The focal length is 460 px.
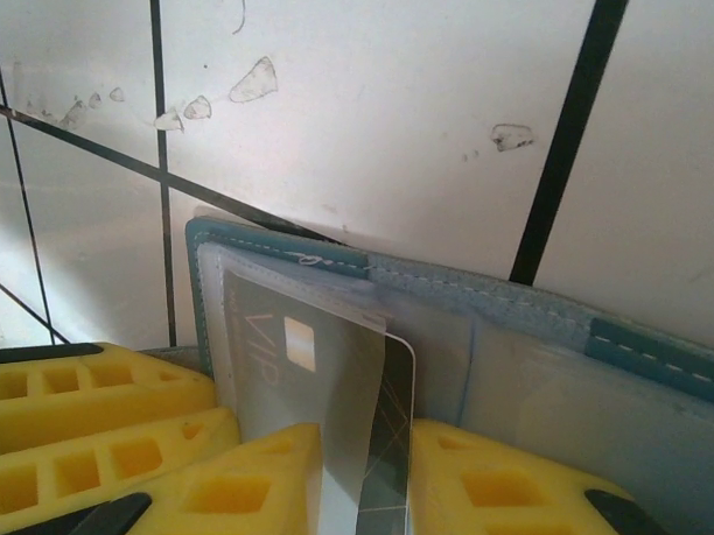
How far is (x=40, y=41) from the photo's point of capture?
147 millimetres

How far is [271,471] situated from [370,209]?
0.050 meters

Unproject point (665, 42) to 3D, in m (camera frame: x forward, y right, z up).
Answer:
(0.058, 0.039, 0.028)

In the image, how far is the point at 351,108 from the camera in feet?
0.286

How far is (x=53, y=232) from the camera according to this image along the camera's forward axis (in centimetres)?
18.4

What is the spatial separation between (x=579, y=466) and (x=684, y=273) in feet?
0.114

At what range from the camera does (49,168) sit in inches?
6.66

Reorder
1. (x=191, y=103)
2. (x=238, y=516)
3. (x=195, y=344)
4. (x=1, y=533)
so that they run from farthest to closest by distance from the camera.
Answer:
1. (x=195, y=344)
2. (x=191, y=103)
3. (x=1, y=533)
4. (x=238, y=516)

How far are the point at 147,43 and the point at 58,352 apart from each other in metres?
0.087

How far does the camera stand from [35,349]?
0.410ft

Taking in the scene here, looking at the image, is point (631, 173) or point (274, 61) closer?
point (631, 173)

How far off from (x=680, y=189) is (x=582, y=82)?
2.0 centimetres

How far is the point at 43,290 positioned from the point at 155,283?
103mm

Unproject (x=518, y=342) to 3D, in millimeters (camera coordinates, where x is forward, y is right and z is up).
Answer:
(77, 27, -12)

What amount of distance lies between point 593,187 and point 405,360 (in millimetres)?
42

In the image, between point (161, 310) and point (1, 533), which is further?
point (161, 310)

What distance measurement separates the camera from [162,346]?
0.158 metres

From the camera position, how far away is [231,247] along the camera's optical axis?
11.2 centimetres

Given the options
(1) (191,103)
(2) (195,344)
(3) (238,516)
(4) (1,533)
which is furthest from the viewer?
(2) (195,344)

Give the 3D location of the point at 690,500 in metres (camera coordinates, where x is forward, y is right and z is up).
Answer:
(0.066, 0.049, -0.034)

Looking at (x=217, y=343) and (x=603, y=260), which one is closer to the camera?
(x=603, y=260)

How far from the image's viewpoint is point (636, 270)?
0.067 m

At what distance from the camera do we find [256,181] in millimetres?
108
